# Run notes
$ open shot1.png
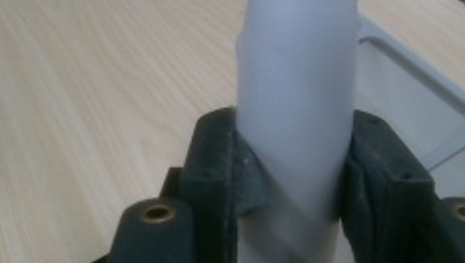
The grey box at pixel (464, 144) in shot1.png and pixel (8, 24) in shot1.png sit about 0.403 metres from each other.
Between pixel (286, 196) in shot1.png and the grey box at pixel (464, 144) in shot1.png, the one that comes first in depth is pixel (286, 196) in shot1.png.
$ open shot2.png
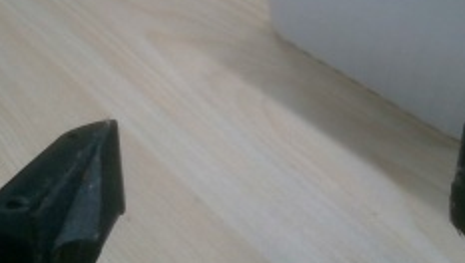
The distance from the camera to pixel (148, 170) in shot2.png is 0.217 metres.
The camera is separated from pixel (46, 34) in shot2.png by 0.285 metres.
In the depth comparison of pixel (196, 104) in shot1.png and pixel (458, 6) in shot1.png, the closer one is pixel (196, 104) in shot1.png.
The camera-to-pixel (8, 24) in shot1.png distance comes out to 0.416 metres.
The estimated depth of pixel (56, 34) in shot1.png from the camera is 0.405 metres.
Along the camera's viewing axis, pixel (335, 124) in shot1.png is 0.087 metres out.
